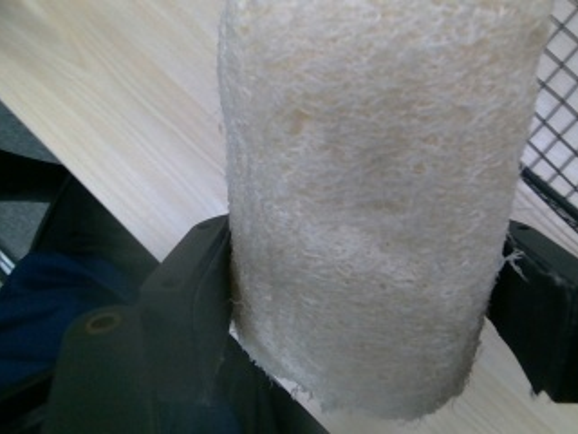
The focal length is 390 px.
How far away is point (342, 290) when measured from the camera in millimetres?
67

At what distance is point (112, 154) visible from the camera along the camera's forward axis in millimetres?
296

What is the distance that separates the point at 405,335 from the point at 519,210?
18.0 cm

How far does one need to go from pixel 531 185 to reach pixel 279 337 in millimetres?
192

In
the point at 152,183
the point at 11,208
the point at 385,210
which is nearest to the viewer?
the point at 385,210

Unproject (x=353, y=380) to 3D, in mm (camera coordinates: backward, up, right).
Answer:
(-76, -32, 13)

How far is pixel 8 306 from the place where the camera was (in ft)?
1.22

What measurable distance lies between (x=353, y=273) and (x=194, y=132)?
0.23 meters

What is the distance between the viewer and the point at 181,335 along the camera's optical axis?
0.231ft

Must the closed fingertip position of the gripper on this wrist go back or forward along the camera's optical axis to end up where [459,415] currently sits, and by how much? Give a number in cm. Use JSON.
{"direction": "forward", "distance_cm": 12.6}

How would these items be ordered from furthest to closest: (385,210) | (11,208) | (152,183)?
(11,208) → (152,183) → (385,210)

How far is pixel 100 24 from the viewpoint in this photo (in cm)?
28.7

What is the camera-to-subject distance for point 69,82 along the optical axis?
0.30 metres

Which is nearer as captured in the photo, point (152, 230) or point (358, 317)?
point (358, 317)

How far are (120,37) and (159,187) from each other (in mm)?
107

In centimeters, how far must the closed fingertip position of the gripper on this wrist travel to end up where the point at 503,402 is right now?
19.3

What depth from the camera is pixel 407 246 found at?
63 mm

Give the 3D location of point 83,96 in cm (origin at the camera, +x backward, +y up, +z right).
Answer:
(-29.9, 8.8, -14.9)

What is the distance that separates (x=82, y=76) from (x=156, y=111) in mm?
67

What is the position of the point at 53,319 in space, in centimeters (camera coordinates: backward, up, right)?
(-35.7, -8.9, -20.3)

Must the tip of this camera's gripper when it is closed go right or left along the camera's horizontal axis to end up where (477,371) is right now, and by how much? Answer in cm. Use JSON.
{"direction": "right", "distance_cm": 9.7}

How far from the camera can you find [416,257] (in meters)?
0.06

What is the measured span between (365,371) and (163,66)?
0.26 meters

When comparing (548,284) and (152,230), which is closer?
(548,284)

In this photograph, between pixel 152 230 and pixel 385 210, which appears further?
pixel 152 230

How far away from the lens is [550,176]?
203mm

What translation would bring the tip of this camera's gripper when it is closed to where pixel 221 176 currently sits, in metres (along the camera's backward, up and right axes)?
(-0.159, 0.034, -0.064)
